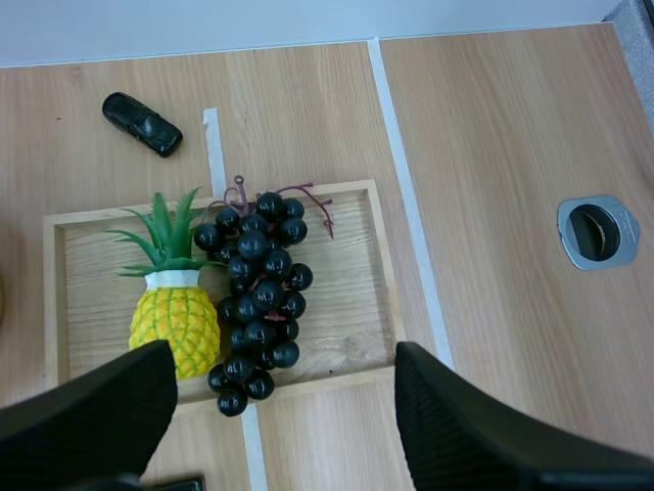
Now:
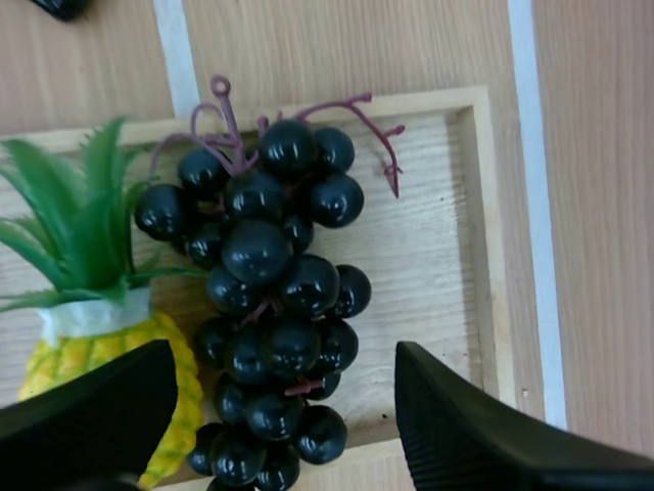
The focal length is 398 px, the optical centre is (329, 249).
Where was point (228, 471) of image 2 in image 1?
[233, 370]
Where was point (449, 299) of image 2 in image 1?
[367, 296]
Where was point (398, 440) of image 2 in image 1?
[336, 379]
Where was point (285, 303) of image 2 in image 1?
[266, 273]
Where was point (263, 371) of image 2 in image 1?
[254, 312]
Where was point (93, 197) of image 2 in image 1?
[179, 224]
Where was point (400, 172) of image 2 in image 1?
[332, 224]
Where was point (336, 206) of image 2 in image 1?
[293, 231]
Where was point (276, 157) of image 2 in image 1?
[263, 208]
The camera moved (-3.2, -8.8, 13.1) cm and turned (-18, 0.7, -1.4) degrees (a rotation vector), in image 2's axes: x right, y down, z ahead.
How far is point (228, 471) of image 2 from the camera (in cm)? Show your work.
In image 1: (233, 370)
Lens distortion: small
Corrected for the turn = (233, 370) rotated by (18, -0.7, 1.4) degrees = (231, 239)
Disparity in y = 239 - 471 = -232 px
Pixels from centre = 239 - 249 = -10 px
Depth = (focal length × move down - pixels from centre × move ahead) / disparity = (398 × (-8.8) - (-10) × 13.1) / (-232) = (-3502.4 - (-131)) / (-232) = -3371.4 / (-232) = 14.5 cm
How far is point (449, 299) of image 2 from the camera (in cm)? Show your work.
In image 1: (367, 296)
Lens distortion: small
Corrected for the turn = (367, 296) rotated by (18, -0.7, 1.4) degrees = (363, 171)
Disparity in y = 171 - 299 = -128 px
Pixels from centre = 171 - 249 = -78 px
Depth = (focal length × move down - pixels from centre × move ahead) / disparity = (398 × (-8.8) - (-78) × 13.1) / (-128) = (-3502.4 - (-1021.8)) / (-128) = -2480.6 / (-128) = 19.4 cm
